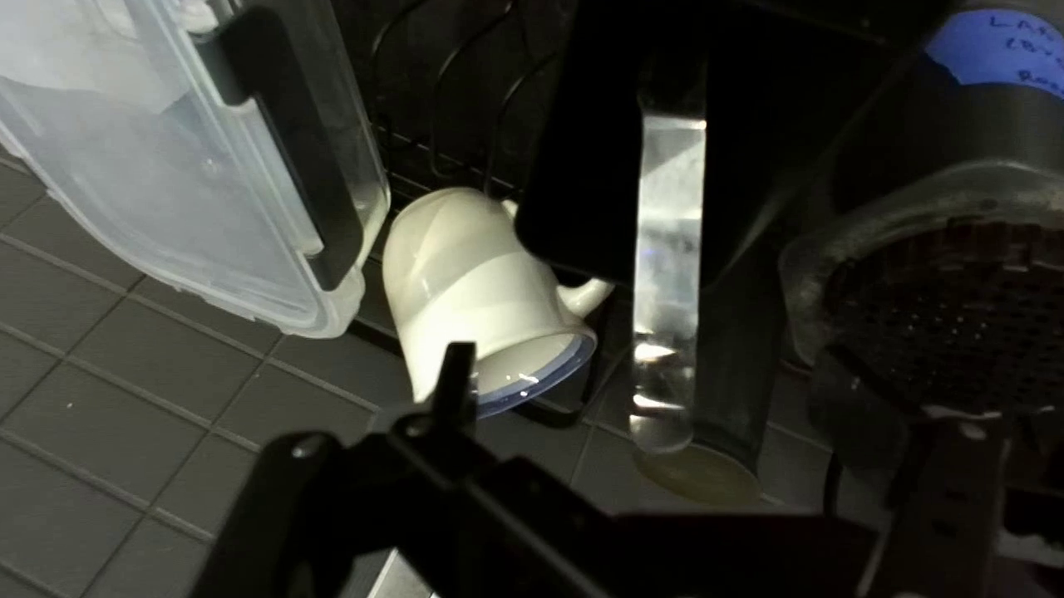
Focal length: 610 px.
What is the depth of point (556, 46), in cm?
25.7
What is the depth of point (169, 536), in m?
0.308
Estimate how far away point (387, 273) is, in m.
0.295
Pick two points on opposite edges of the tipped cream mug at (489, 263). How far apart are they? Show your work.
Real size ≈ 11.4 cm
Edge pixels: (469, 187), (526, 401)
Size in pixels = √((526 - 469)² + (401 - 187)²) = 221 px
